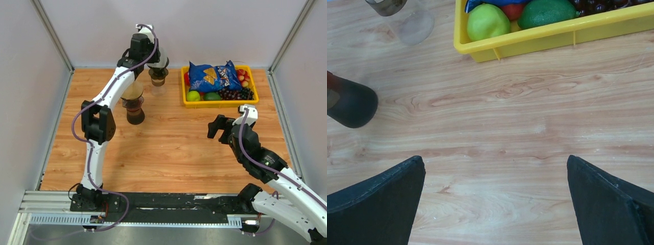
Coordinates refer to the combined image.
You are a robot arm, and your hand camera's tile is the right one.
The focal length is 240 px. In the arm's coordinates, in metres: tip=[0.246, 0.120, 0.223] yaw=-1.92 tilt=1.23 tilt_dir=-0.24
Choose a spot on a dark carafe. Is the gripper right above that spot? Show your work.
Dark carafe: pixel (344, 103)
Going straight down, the gripper lands at: (536, 193)
Error right in the image ≈ -0.320 m
Error up in the image ≈ 0.158 m
Image right, in the arm's axes = (cos(yaw), sin(yaw)) = (cos(-1.92), sin(-1.92)) = (-0.342, -0.940)
Image up, in the arm's axes = (-sin(yaw), cos(yaw)) = (0.940, -0.342)
Move = error right · image right + error up · image up = -0.320 · (-0.342, -0.940) + 0.158 · (0.940, -0.342) = (0.258, 0.247) m
Target = tip + move = (0.246, 0.120) + (0.258, 0.247) = (0.504, 0.367) m
Distance to move = √(0.258² + 0.247²) = 0.357 m
Lined up (within 0.02 m)? 0.357 ≥ 0.02, so no
